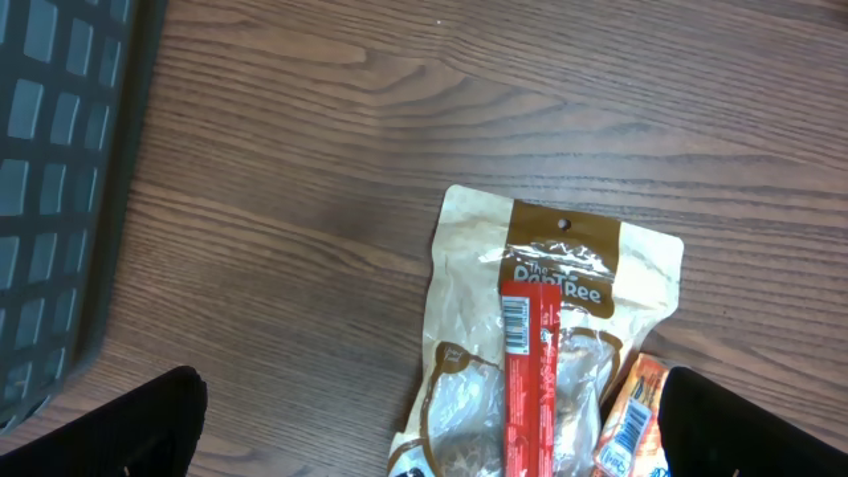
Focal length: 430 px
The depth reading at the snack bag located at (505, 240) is 265mm.
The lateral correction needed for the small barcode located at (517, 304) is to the right.
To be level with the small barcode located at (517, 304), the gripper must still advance 136mm.
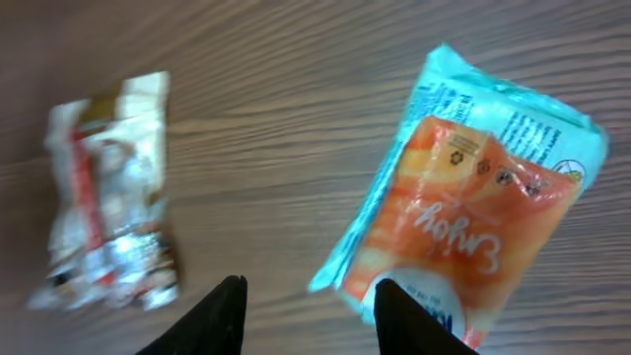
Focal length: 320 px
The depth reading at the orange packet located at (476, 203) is 106mm.
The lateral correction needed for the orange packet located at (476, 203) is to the right.
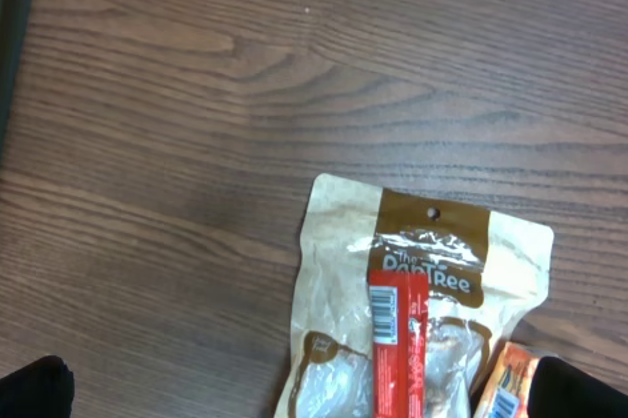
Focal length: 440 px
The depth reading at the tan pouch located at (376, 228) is 265mm.
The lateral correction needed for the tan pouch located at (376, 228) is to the right.
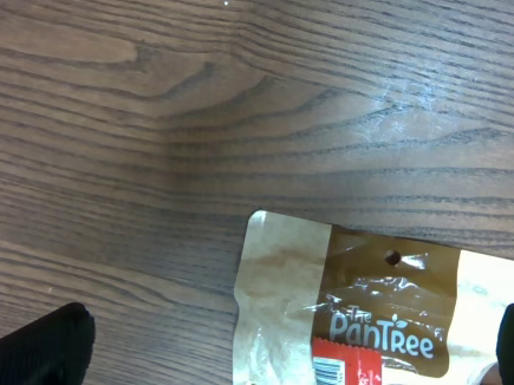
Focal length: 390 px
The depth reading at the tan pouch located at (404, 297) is 194mm.
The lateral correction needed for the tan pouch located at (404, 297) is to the right.
